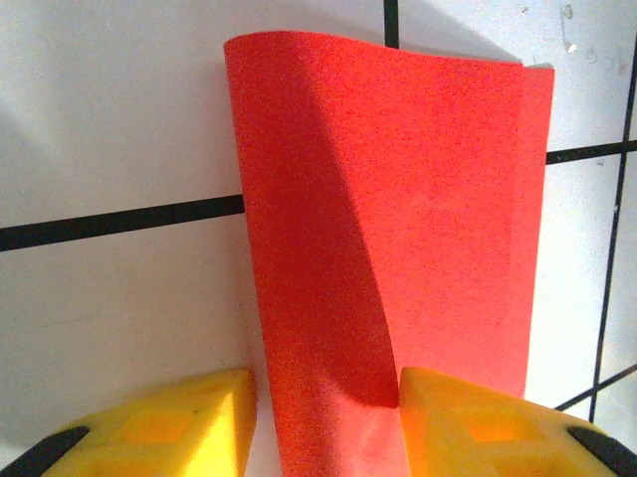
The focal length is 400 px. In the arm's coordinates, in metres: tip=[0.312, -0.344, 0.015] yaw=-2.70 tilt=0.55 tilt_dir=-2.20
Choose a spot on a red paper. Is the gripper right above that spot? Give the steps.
Red paper: pixel (392, 163)
Going straight down, the gripper lands at: (322, 383)
Offset right in the picture ≈ 0.020 m
Offset up in the picture ≈ 0.051 m
Picture right, in the arm's axes = (cos(yaw), sin(yaw)) = (cos(-2.70), sin(-2.70)) = (-0.904, -0.427)
Picture up, in the arm's axes = (-sin(yaw), cos(yaw)) = (0.427, -0.904)
Move = offset right · picture right + offset up · picture up = 0.020 · (-0.904, -0.427) + 0.051 · (0.427, -0.904) = (0.004, -0.055) m
New position = tip + move = (0.312, -0.344) + (0.004, -0.055) = (0.316, -0.399) m
Distance to move = √(0.004² + (-0.055)²) = 0.055 m
Lined up (within 0.02 m)? 0.055 ≥ 0.02, so no
